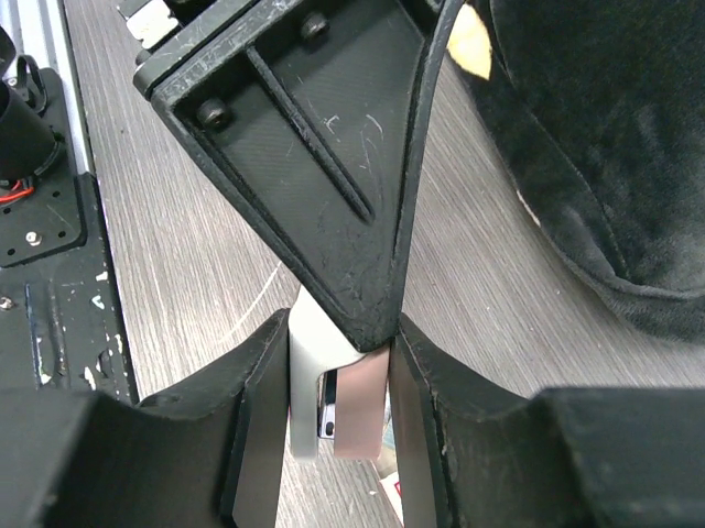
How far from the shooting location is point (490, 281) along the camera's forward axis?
317mm

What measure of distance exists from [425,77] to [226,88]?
1.78 inches

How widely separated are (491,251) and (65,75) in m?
0.43

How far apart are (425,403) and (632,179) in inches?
9.54

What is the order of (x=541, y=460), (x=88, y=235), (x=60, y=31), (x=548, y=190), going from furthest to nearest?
(x=60, y=31), (x=88, y=235), (x=548, y=190), (x=541, y=460)

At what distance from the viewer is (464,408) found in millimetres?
66

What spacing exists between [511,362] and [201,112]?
26.6 cm

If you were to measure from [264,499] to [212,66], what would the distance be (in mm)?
93

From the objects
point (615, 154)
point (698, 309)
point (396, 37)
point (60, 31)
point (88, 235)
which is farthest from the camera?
point (60, 31)

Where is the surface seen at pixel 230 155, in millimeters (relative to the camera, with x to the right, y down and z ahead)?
(-27, -26, 101)

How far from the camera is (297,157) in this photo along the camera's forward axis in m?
0.10

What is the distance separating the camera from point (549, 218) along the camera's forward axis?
283 millimetres

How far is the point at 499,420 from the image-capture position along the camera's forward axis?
43 mm

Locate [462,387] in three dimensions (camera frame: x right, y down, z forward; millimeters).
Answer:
(22, 22, 81)

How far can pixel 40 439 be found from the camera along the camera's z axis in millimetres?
32

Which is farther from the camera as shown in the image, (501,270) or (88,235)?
(88,235)

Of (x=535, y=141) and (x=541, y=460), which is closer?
(x=541, y=460)

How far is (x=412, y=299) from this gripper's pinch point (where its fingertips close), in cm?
17.3

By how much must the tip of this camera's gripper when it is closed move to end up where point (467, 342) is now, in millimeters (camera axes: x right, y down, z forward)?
(86, 34, 152)

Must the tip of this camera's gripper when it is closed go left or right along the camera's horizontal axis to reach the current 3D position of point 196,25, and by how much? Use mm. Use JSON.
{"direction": "left", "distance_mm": 28}

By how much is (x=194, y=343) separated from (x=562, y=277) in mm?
272

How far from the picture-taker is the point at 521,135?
1.040ft

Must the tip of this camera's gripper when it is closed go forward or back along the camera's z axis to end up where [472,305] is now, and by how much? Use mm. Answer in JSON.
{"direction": "forward", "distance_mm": 162}

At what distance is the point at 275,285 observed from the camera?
12.76 inches

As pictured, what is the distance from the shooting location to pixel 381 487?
0.27 m

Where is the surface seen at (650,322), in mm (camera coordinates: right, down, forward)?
(172, 31, 243)

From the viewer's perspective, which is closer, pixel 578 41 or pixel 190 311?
pixel 578 41
